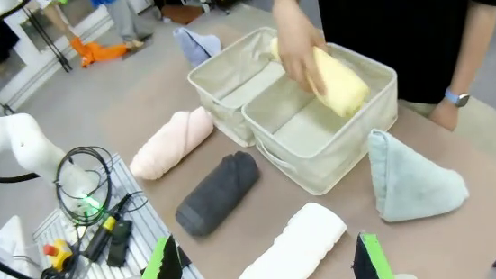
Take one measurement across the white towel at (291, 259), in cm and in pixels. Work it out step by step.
True size: about 8.7 cm
Edges: (273, 243), (310, 276)
Size in pixels = sqrt((310 - 273)^2 + (276 - 243)^2) = 50 px
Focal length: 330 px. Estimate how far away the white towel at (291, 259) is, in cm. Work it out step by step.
Distance = focal length * true size / size in pixels = 330 * 8.7 / 50 = 57.4 cm
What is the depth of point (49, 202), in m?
2.17
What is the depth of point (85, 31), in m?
3.70
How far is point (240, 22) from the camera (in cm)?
289.0
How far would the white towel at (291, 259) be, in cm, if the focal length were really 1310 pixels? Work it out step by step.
Distance = focal length * true size / size in pixels = 1310 * 8.7 / 50 = 227.9 cm
